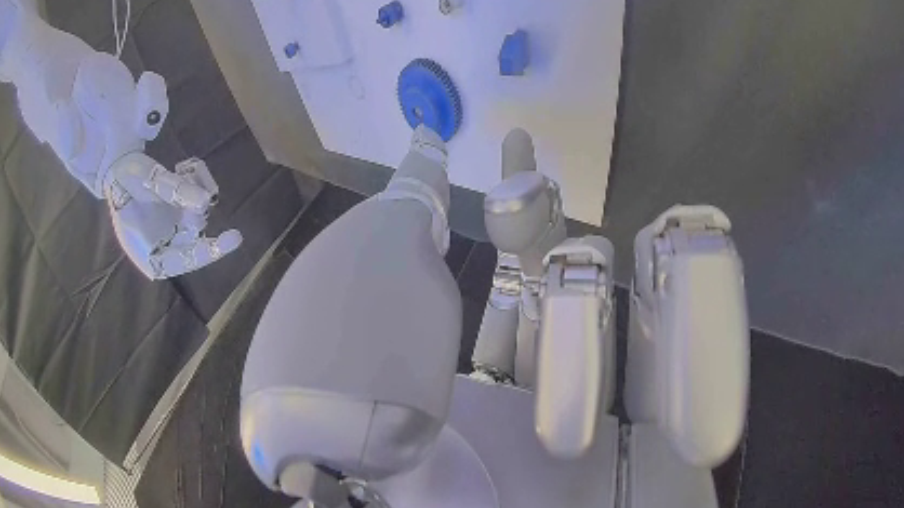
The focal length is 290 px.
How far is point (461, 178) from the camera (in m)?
0.276
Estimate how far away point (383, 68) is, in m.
0.245
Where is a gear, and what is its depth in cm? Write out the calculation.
Pixel: (429, 94)
Endpoints: (398, 82), (462, 114)
Size in pixels = √((462 − 398)² + (114 − 82)²) = 72 px
Physical size ≈ 5.7 cm
Distance = focal length × physical size / size in pixels = 290 × 5.7 / 72 = 23.0 cm
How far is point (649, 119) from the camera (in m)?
0.155
